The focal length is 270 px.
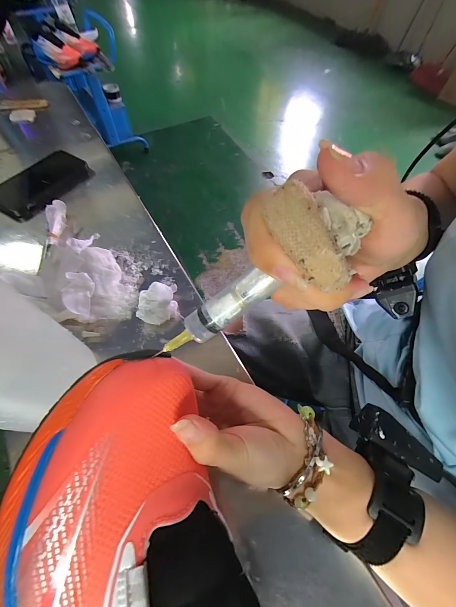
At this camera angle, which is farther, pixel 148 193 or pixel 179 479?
pixel 148 193

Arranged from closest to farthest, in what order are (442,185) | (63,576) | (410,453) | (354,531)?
(63,576)
(354,531)
(410,453)
(442,185)

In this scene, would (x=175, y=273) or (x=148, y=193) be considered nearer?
(x=175, y=273)

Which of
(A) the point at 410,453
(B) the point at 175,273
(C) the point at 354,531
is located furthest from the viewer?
(B) the point at 175,273

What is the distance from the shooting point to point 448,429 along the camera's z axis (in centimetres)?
22.6

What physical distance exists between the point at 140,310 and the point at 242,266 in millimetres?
984

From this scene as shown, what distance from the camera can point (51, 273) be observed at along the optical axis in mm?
307

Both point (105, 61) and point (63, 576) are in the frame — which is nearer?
point (63, 576)

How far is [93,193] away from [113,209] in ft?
0.185

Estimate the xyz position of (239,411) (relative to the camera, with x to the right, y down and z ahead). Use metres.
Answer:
(0.009, 0.085, 0.212)

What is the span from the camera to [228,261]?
1278 mm

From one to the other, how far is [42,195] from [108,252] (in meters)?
0.190

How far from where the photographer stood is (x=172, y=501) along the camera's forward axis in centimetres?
13.4

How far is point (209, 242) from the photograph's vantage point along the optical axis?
134.9 centimetres

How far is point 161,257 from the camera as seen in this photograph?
0.371 meters

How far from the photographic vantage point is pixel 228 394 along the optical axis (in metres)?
0.213

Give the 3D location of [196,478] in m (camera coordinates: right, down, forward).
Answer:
(-0.017, 0.097, 0.150)

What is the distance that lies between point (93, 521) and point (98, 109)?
176.3 centimetres

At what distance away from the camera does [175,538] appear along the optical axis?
0.125 meters

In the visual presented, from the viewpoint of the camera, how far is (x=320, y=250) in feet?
0.324

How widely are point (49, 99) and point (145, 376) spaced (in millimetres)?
703

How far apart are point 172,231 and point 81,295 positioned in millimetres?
1106

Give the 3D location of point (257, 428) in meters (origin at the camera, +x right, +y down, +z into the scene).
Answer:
(0.022, 0.091, 0.196)
